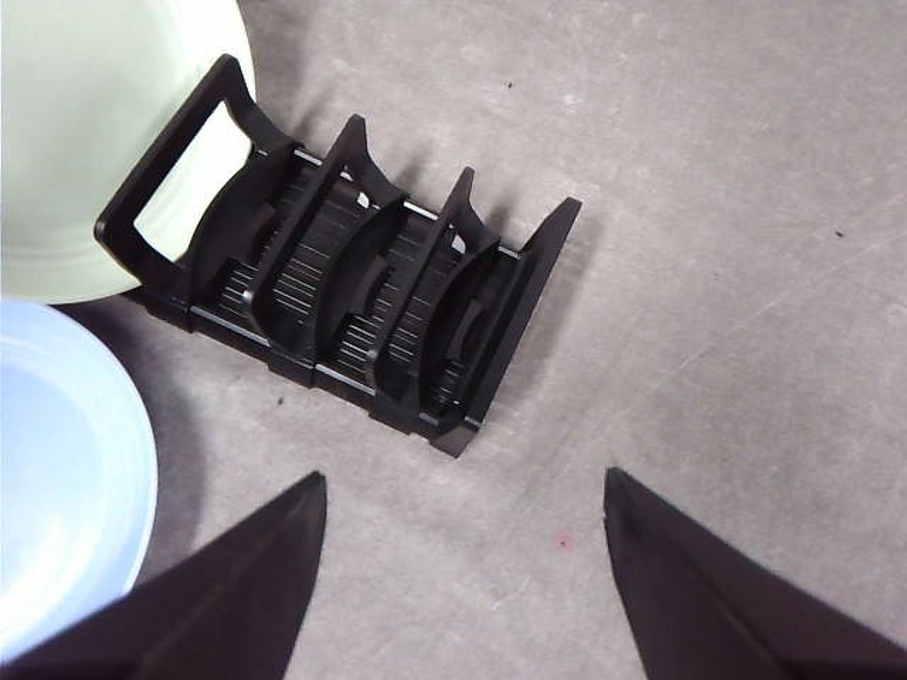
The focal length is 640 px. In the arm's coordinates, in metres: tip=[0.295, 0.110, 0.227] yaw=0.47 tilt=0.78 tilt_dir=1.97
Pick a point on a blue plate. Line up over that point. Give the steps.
Blue plate: at (77, 439)
Going straight down, the gripper lands at: (432, 563)
Offset right in the picture ≈ -0.170 m
Offset up in the picture ≈ 0.052 m
Picture right, in the arm's axes = (cos(yaw), sin(yaw)) = (cos(0.47), sin(0.47)) = (0.892, 0.453)
Picture up, in the arm's axes = (-sin(yaw), cos(yaw)) = (-0.453, 0.892)
Move = offset right × picture right + offset up × picture up = -0.170 × (0.892, 0.453) + 0.052 × (-0.453, 0.892) = (-0.175, -0.031) m
Target = tip + move = (0.295, 0.110) + (-0.175, -0.031) = (0.120, 0.079) m
Distance to move = √((-0.175)² + (-0.031)²) = 0.178 m
Lined up before the move (within 0.02 m)? 0.178 ≥ 0.02, so no
